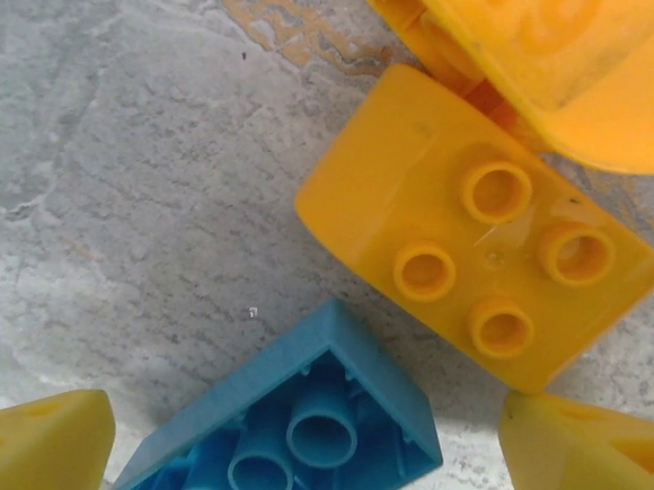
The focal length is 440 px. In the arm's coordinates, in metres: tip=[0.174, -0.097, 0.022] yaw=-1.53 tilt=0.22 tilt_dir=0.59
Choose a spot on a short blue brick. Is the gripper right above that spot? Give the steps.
Short blue brick: at (319, 427)
Spot straight below the gripper: (304, 414)
Gap right in the picture ≈ 0.003 m
Gap up in the picture ≈ 0.002 m
Picture right, in the arm's axes = (cos(yaw), sin(yaw)) = (cos(-1.53), sin(-1.53)) = (0.041, -0.999)
Picture up, in the arm's axes = (-sin(yaw), cos(yaw)) = (0.999, 0.041)
Move = gap right × picture right + gap up × picture up = 0.003 × (0.041, -0.999) + 0.002 × (0.999, 0.041) = (0.002, -0.003) m
Target = tip + move = (0.174, -0.097) + (0.002, -0.003) = (0.176, -0.100) m
Distance to move = √(0.002² + (-0.003)²) = 0.004 m
Lined up (within 0.02 m)? 0.004 < 0.02, so yes
